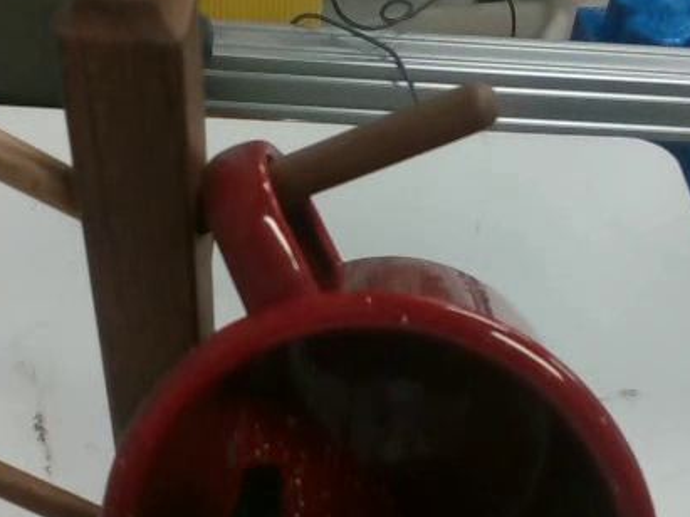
What's the distance from my viewpoint to the spot at (365,311)? A rough figure will do.
Somewhere near 0.18 m.
distance the wooden rack at (138,182) and the spot at (553,334)
A rough figure will do.
Just about 0.39 m.
Tell me the distance between the spot at (261,287) and the spot at (410,36). A rough figure will do.
~0.74 m
Need the camera-distance difference: the spot at (410,36) minus the spot at (553,334). A rough figure will do.
0.34 m behind.
The spot at (20,255) and the wooden rack at (138,182): which one is nearer to the camera?
The nearer one is the wooden rack at (138,182).
How far does the camera sit from the spot at (402,388)? A rough figure will do.
The camera is 0.25 m from the spot at (402,388).
Please report the distance between the lens and the spot at (261,287). A rough figure will do.
Somewhere near 0.20 m.
If I drew a straight line from the spot at (459,447) to the spot at (20,255), how long would it be? A rough figure will do.
Roughly 0.42 m.
